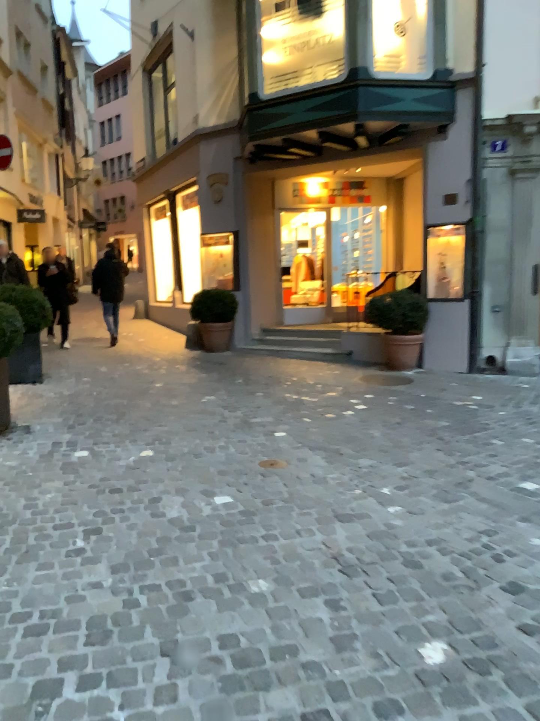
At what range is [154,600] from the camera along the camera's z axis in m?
2.37

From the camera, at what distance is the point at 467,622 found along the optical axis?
2221mm

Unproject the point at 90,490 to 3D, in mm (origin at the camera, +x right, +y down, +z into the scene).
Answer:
(-1057, 812, 3547)

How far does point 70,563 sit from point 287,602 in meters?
1.00

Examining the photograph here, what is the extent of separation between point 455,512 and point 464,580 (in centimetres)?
73

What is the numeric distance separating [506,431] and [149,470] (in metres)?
2.82

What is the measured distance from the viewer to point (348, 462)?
162 inches

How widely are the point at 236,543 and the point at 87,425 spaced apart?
100 inches

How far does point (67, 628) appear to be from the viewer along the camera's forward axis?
2.19 meters

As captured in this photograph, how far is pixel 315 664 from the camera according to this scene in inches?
77.9

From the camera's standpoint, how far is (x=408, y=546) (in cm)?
283

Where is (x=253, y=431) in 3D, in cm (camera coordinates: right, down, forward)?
(-13, 64, 489)

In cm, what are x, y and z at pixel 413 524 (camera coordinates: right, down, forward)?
(74, 88, 308)

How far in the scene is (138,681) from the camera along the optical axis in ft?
6.24

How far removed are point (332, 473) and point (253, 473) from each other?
0.51 metres

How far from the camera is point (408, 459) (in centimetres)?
416

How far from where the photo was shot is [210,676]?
6.34 feet
